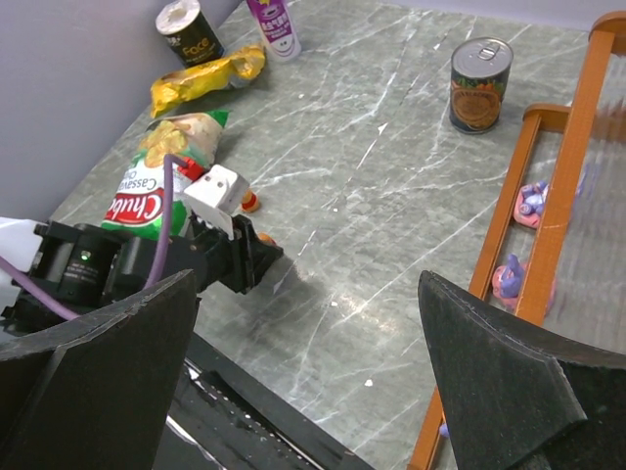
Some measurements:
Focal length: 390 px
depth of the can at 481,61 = 48.9 centimetres
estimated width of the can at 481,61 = 7.2 centimetres
